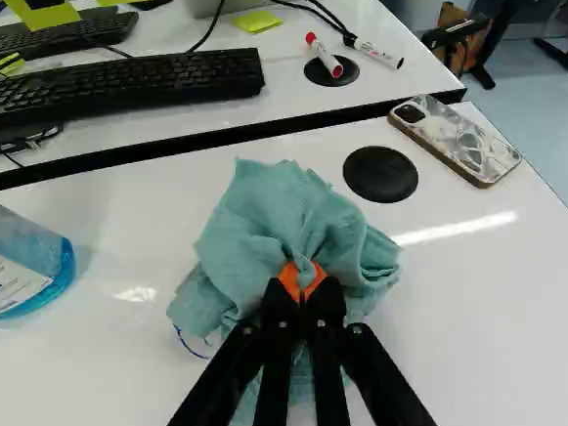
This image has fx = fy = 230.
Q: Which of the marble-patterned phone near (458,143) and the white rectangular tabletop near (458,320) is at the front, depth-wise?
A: The white rectangular tabletop
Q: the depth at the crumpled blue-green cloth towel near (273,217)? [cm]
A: 15.3 cm
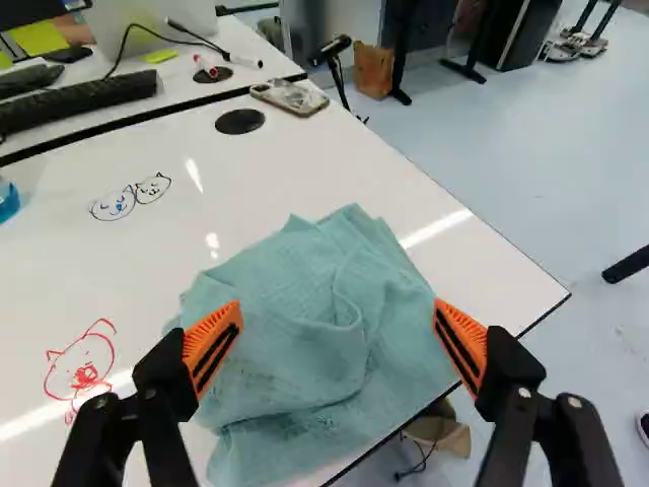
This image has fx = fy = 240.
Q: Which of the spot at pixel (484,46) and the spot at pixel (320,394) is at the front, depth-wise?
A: The spot at pixel (320,394)
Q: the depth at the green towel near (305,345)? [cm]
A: 19.2 cm
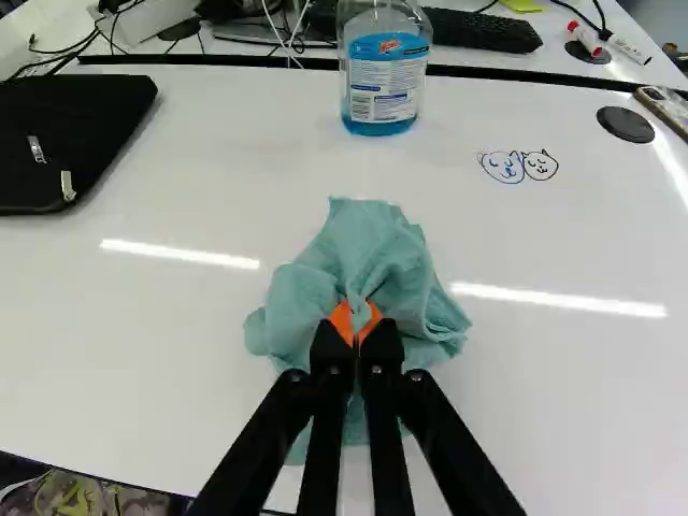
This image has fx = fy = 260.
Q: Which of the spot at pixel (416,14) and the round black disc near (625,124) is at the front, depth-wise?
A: The spot at pixel (416,14)
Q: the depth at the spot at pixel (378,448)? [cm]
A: 9.2 cm
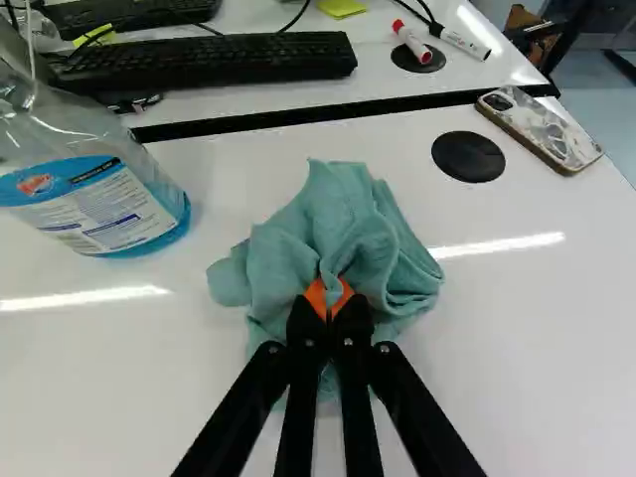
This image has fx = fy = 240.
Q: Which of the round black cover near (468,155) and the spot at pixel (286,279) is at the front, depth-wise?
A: The spot at pixel (286,279)
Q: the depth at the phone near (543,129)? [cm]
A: 30.7 cm
